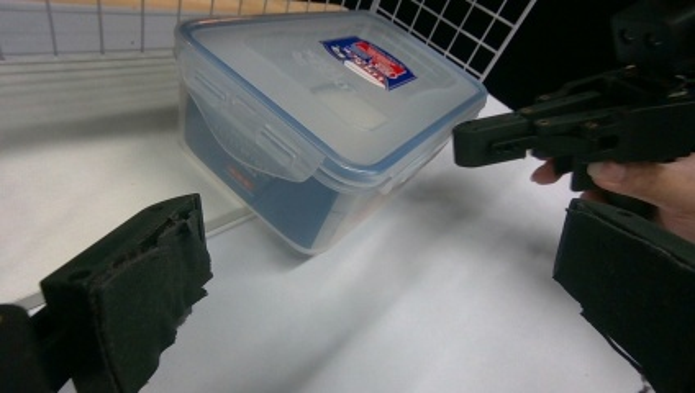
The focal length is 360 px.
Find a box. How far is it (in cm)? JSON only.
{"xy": [325, 102], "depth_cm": 16.5}
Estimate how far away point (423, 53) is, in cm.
25.7
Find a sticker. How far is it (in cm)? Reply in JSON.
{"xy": [367, 61], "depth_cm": 21.2}
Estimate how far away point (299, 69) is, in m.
0.18
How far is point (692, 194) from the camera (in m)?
0.19
